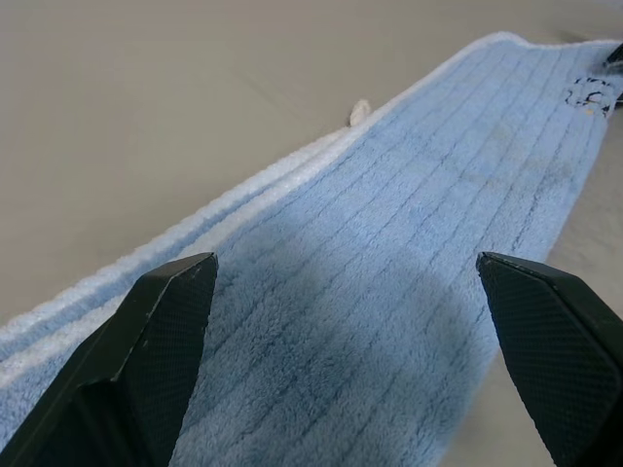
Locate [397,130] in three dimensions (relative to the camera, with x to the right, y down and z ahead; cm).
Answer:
(4.5, -5.5, 20.3)

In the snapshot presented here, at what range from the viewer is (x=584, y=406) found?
6.3 cm

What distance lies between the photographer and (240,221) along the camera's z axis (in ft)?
0.486

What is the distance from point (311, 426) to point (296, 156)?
125mm

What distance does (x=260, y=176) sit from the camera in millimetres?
175

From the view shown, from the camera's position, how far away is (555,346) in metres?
0.071

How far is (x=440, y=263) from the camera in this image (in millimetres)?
147

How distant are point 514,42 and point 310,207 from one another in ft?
0.984

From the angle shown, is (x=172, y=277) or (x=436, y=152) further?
(x=436, y=152)

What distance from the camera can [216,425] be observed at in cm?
10.0

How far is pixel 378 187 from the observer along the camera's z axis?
0.169m

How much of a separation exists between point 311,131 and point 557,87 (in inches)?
8.24

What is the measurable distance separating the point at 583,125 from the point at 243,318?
26.5cm

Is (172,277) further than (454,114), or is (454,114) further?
(454,114)

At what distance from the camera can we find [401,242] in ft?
0.495

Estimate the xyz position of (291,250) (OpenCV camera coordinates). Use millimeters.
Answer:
(-7, 6, 139)

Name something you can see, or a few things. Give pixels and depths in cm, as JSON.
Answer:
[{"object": "towel", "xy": [388, 293], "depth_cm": 13.6}]

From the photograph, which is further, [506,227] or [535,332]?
[506,227]
